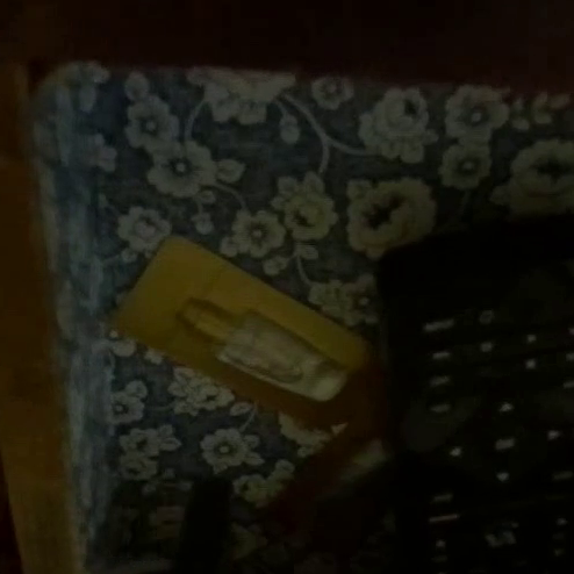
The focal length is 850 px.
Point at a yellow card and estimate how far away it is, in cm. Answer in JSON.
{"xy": [178, 291], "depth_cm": 20.0}
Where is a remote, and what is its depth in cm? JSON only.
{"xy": [503, 428], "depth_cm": 20.4}
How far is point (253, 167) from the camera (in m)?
0.182
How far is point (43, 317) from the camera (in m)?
0.142
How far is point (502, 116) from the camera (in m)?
0.178
